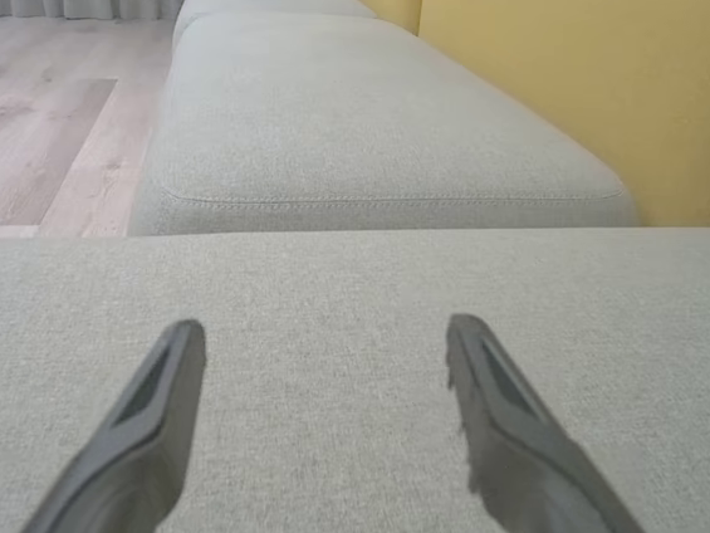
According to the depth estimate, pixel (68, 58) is 252.5 centimetres from the camera.
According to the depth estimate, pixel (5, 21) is 318.6 centimetres from the camera.
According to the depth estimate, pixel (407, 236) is 46.4 centimetres from the camera.
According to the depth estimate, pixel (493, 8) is 116.9 centimetres from the camera.
